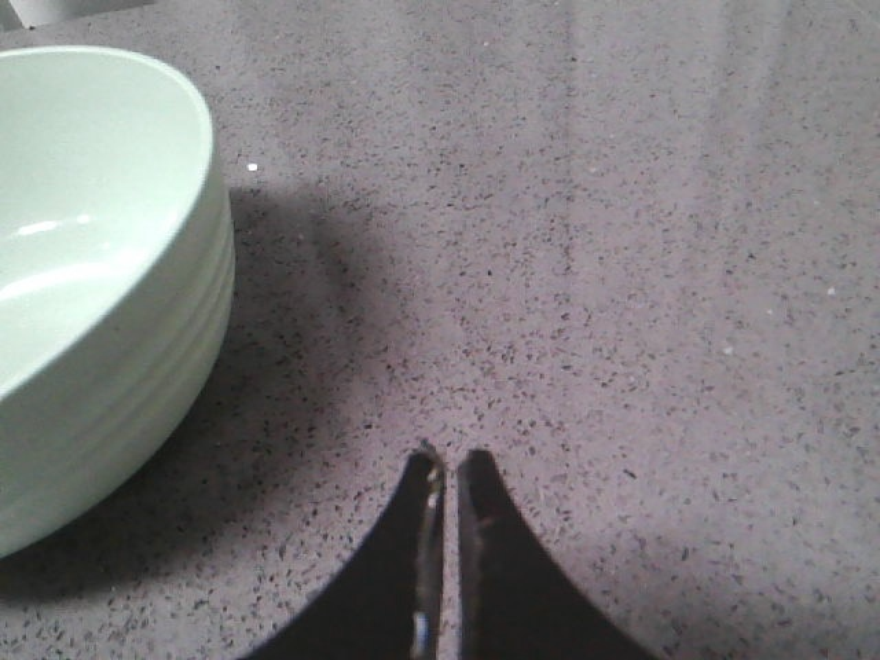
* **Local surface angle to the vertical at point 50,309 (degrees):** 74
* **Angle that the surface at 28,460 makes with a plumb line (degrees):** 13
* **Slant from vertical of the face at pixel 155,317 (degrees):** 11
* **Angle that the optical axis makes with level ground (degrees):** 48
